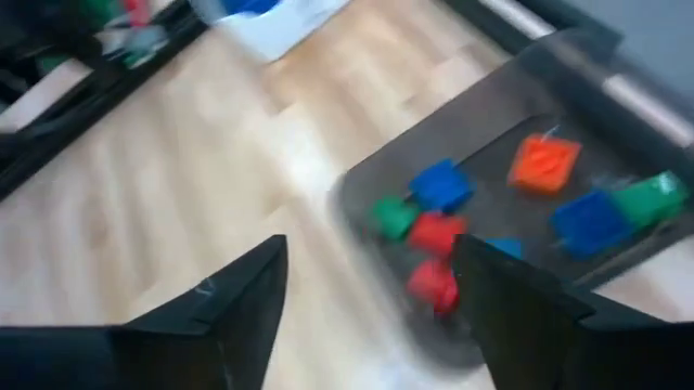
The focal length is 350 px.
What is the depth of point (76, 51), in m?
0.424
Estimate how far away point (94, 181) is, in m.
0.461
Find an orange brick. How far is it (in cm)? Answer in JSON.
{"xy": [548, 155], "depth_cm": 24.9}
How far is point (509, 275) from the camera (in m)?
0.077
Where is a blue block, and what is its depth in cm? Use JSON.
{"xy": [441, 189], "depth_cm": 27.1}
